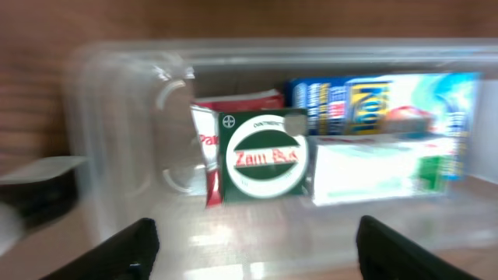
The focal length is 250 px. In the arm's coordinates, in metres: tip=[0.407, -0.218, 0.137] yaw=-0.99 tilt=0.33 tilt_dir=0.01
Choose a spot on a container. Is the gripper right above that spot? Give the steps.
Container: pixel (137, 81)
Going straight down, the gripper lands at: (229, 171)
Offset right in the picture ≈ -0.070 m
Offset up in the picture ≈ 0.061 m
Picture right, in the arm's axes = (cos(yaw), sin(yaw)) = (cos(-0.99), sin(-0.99)) = (0.549, -0.836)
Picture up, in the arm's axes = (-sin(yaw), cos(yaw)) = (0.836, 0.549)
Move = offset right * picture right + offset up * picture up = -0.070 * (0.549, -0.836) + 0.061 * (0.836, 0.549) = (0.013, 0.092) m
Target = tip + move = (0.407, -0.218) + (0.013, 0.092) = (0.420, -0.126) m
Distance to move = sqrt(0.013^2 + 0.092^2) = 0.093 m
Lined up (within 0.02 m)? 0.093 >= 0.02, so no
